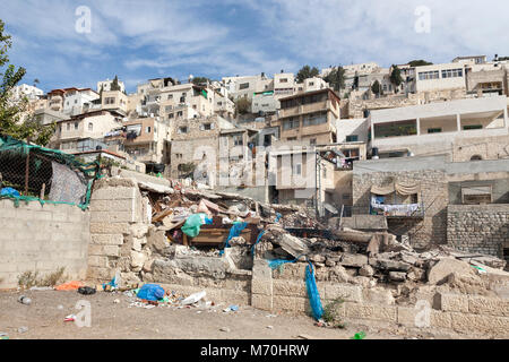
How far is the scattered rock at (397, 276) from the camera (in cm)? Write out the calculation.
Endpoints: (388, 276), (406, 277)
Actual span ≈ 34.6 cm
Span in pixels = sqrt((406 - 388)^2 + (277 - 276)^2) = 18 px
Focal length ≈ 340 px
Distance from the camera = focal length * actual span / span in pixels = 340 * 34.6 / 18 = 653.6 cm
